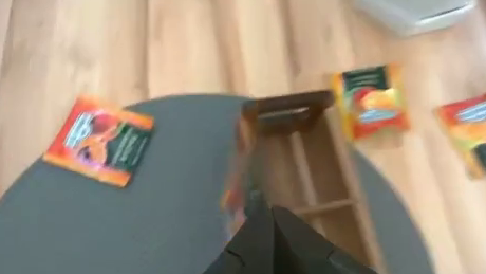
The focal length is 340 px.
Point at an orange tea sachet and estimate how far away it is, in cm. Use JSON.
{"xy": [98, 146], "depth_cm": 29.4}
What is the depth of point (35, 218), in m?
0.275
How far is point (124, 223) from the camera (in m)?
0.277
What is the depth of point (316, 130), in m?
0.297
